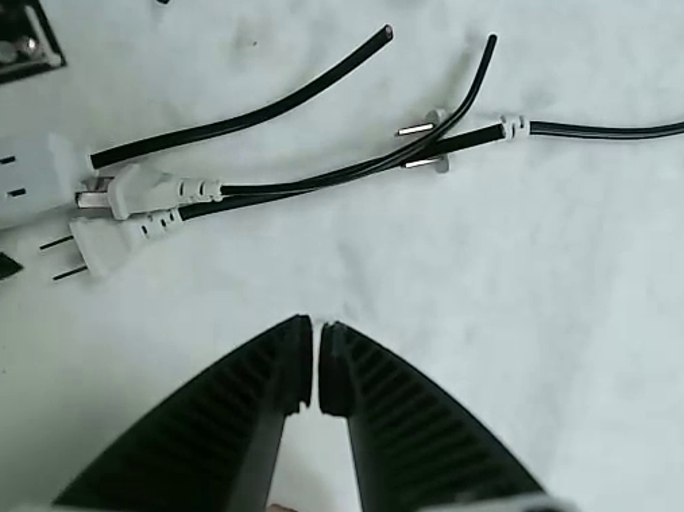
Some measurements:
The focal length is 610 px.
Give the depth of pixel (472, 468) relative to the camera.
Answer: Around 9.0 centimetres.
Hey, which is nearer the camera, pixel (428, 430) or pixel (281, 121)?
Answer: Pixel (428, 430).
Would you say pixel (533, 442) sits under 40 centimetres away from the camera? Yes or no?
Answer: Yes.
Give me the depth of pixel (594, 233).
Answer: Around 24.3 centimetres.
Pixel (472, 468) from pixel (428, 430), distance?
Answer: Around 1.1 centimetres.
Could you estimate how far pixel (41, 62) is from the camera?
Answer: Around 23.6 centimetres.
